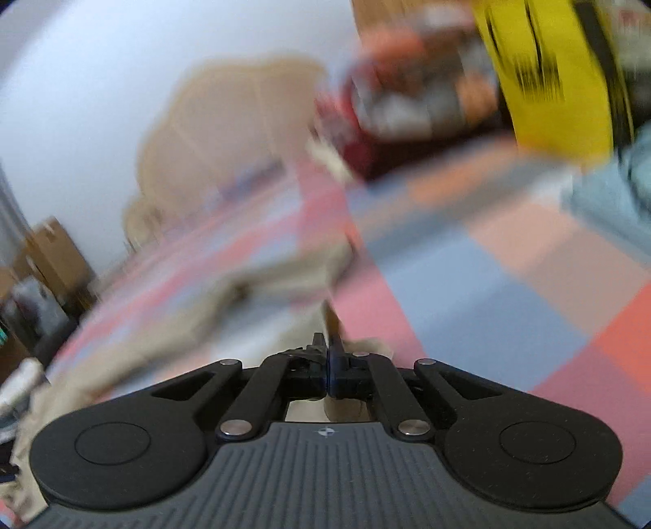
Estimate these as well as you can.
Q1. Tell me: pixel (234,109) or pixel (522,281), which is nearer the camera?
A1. pixel (522,281)

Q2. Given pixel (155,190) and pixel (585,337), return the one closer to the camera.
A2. pixel (585,337)

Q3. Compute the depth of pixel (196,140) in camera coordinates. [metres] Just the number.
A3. 1.58

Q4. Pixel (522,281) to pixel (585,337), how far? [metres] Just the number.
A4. 0.08

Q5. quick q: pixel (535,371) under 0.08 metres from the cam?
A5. no

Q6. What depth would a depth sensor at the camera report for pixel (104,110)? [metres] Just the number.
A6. 1.33

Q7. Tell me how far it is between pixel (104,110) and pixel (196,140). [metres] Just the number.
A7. 0.73

